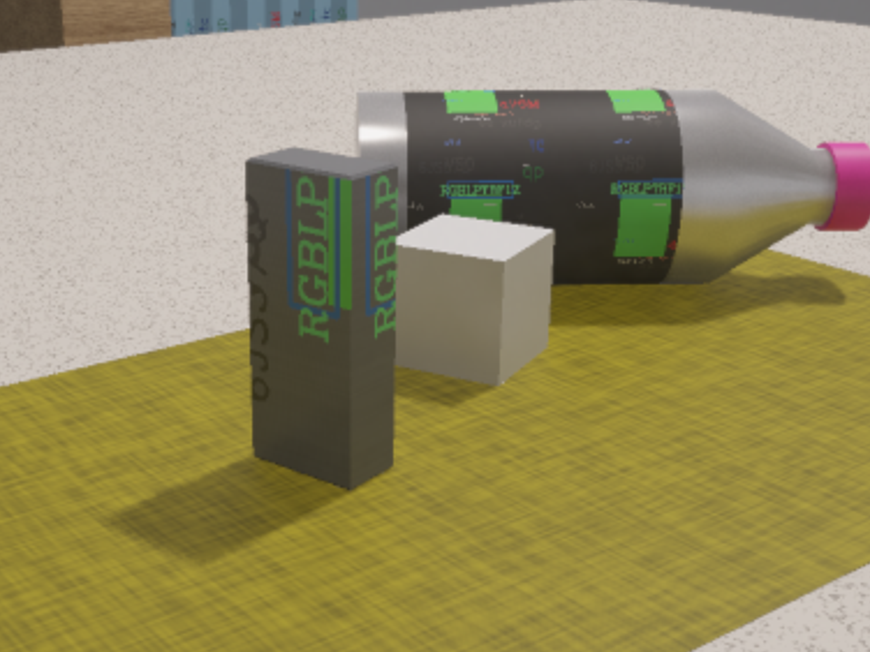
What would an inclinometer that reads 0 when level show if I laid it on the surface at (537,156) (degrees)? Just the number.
58
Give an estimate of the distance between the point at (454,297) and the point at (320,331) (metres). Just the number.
0.079
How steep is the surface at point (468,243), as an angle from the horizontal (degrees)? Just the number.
1
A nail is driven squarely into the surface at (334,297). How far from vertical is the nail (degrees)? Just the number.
90
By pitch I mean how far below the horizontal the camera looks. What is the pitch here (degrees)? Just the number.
19
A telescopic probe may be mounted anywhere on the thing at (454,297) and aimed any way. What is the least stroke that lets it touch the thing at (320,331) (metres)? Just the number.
0.058
